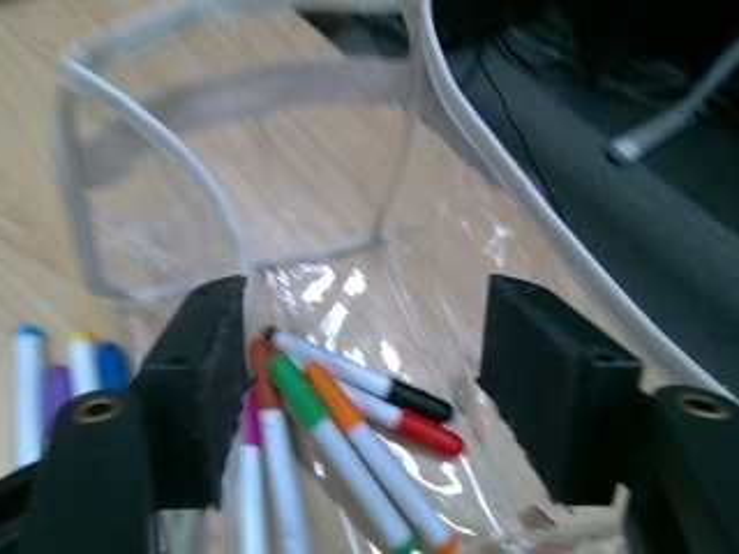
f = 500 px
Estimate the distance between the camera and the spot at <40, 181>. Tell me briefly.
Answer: 36.4 cm.
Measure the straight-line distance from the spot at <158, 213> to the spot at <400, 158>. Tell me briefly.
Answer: Estimated: 18.9 cm.
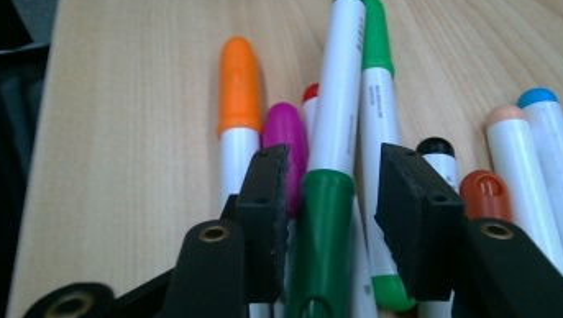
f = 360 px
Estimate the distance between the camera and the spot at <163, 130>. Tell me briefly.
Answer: 14.9 cm.
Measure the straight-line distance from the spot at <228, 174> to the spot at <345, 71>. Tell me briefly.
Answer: Estimated: 5.5 cm.
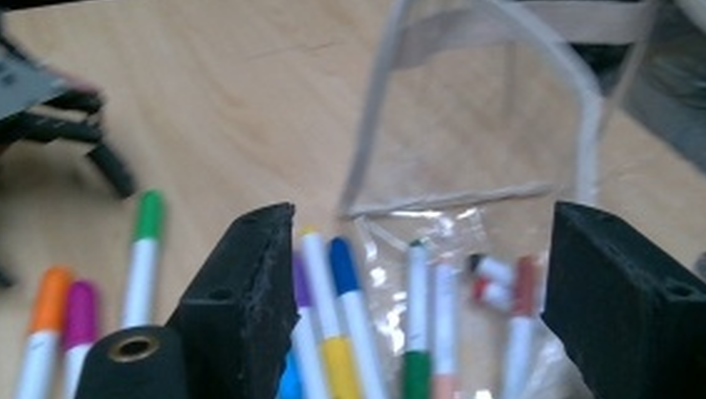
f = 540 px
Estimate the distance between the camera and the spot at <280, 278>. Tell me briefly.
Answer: 8.6 cm.
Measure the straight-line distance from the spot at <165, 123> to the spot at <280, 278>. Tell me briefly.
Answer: Estimated: 40.2 cm.
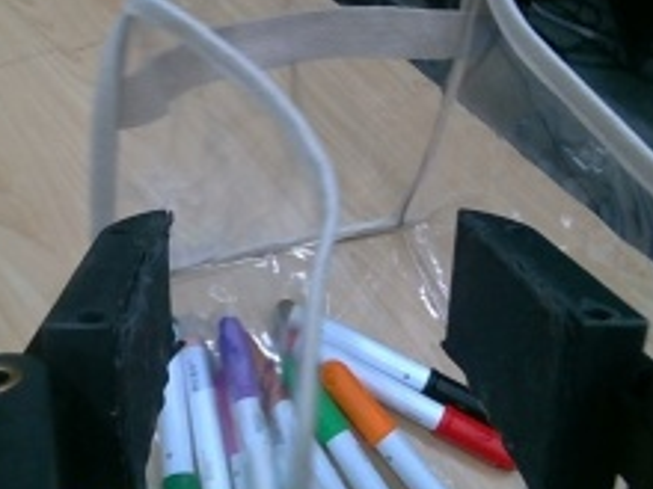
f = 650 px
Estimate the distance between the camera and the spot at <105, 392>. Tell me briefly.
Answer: 6.7 cm.
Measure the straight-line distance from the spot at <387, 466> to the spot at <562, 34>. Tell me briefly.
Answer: Estimated: 181.5 cm.
